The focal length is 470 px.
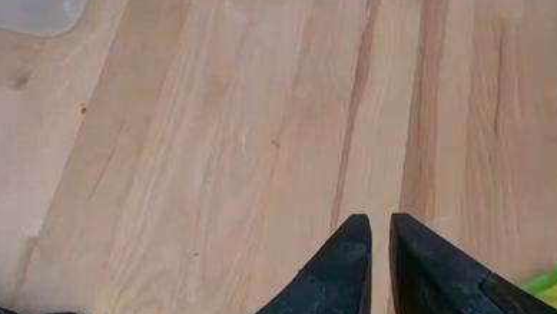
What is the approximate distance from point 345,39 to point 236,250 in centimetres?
18.6

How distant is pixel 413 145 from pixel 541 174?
105mm

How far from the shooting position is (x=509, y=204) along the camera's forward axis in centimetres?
32.9

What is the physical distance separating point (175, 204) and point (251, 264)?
0.066 m

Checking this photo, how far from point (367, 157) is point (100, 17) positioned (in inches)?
9.03

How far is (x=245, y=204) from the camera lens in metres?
0.328

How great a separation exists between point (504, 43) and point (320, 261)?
369 mm

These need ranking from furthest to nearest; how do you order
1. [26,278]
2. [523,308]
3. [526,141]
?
[526,141]
[26,278]
[523,308]

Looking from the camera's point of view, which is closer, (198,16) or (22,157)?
(22,157)

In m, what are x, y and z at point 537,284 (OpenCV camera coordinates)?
(0.178, 0.088, 0.298)

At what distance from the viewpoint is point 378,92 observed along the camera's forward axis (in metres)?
0.357

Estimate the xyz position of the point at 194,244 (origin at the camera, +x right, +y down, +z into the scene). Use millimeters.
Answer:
(-55, 58, 319)

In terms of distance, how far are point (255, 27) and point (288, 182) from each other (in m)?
0.130

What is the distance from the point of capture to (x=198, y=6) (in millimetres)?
379

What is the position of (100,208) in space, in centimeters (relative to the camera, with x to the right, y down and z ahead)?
(-11.6, 3.4, 32.6)

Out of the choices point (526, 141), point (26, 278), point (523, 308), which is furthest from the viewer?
point (526, 141)

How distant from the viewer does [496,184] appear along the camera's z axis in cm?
33.4

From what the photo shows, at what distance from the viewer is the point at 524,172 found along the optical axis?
0.338 m

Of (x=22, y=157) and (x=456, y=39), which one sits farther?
(x=456, y=39)

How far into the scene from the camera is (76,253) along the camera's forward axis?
1.039 feet

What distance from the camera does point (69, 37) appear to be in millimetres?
368

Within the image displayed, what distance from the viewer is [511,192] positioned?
0.332 metres
